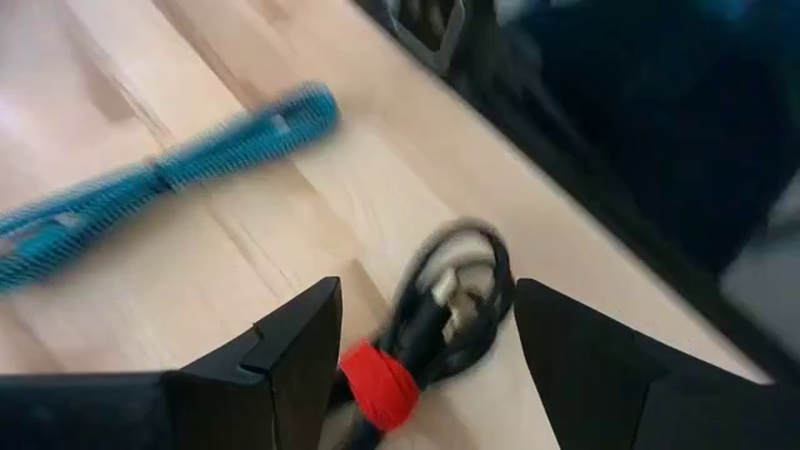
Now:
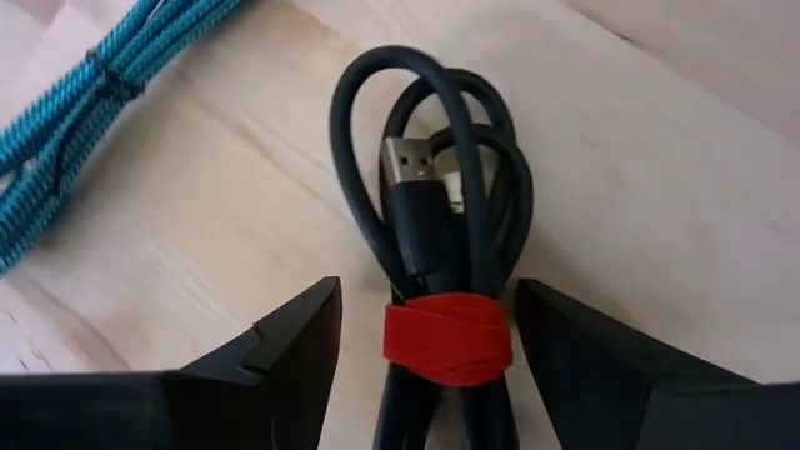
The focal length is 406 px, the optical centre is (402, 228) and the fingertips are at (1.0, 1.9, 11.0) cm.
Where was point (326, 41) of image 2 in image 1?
[313, 199]
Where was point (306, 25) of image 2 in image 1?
[300, 186]
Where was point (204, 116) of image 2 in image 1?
[210, 221]
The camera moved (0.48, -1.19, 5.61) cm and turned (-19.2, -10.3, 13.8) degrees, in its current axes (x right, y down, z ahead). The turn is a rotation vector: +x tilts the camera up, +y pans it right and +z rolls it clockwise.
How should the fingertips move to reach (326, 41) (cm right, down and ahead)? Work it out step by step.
Match in image 1: (313, 199)
Lens distortion: small
With the camera's turn undone = (313, 199) rotated by (19.2, 10.3, -13.8) degrees = (362, 72)
Disparity in x = 362 - 326 = 36 px
Pixels from centre = 362 - 402 = -40 px
Depth = (focal length * move right - pixels from centre * move ahead) / disparity = (406 * 0.48 - (-40) * 5.61) / 36 = (194.88 - (-224.4)) / 36 = 419.28 / 36 = 11.6 cm
Right of the camera = (x - centre x) * depth / focal length = (326 - 402) * 11.6 / 406 = -2.2 cm
Down from the camera = (y - centre y) * depth / focal length = (41 - 228) * 11.6 / 406 = -5.3 cm
Offset = (right, down, depth) - fingertips = (-2.2, -5.3, 11.6) - (1.0, 1.9, 11.0) = (-3.2, -7.2, 0.6) cm
Between the fingers? no
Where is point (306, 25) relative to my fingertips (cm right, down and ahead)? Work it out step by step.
Match in image 1: (300, 186)
Lens distortion: small
With the camera's turn undone = (300, 186) rotated by (19.2, 10.3, -13.8) degrees = (345, 62)
Disparity in x = 345 - 306 = 39 px
Pixels from centre = 345 - 402 = -57 px
Depth = (focal length * move right - pixels from centre * move ahead) / disparity = (406 * 0.48 - (-57) * 5.61) / 39 = (194.88 - (-319.77)) / 39 = 514.65 / 39 = 13.2 cm
Right of the camera = (x - centre x) * depth / focal length = (306 - 402) * 13.2 / 406 = -3.1 cm
Down from the camera = (y - centre y) * depth / focal length = (25 - 228) * 13.2 / 406 = -6.6 cm
Offset = (right, down, depth) - fingertips = (-3.1, -6.6, 13.2) - (1.0, 1.9, 11.0) = (-4.1, -8.5, 2.2) cm
Between the fingers? no
